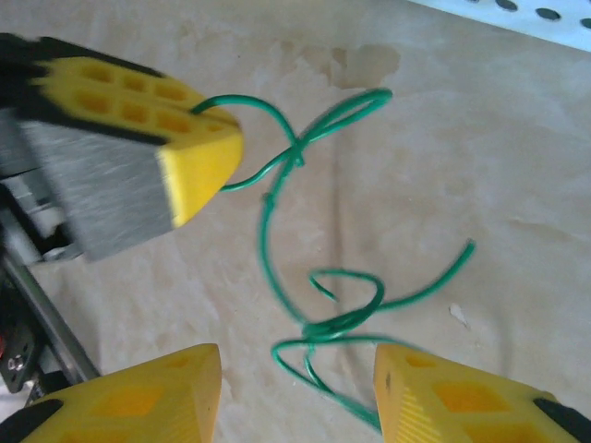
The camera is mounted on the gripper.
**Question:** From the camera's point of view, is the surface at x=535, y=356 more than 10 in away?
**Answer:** nope

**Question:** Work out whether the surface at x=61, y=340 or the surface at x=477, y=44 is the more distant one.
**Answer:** the surface at x=61, y=340

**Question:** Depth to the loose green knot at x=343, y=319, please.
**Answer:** roughly 7.2 in

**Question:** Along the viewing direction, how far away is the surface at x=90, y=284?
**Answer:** roughly 11.7 in

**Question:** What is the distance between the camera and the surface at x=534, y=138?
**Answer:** roughly 5.8 in

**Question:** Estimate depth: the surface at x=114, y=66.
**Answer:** roughly 4.9 in

